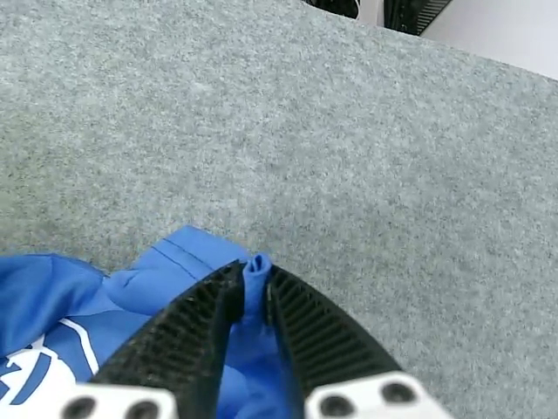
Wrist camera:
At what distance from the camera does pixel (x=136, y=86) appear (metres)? about 0.298 metres
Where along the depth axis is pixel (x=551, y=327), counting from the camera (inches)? about 12.6 inches
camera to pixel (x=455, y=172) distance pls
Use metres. about 0.337 metres
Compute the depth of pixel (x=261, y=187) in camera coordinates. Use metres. about 0.300 metres
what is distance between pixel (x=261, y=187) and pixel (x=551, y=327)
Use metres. about 0.262 metres
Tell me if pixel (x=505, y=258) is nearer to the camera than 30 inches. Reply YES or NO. YES
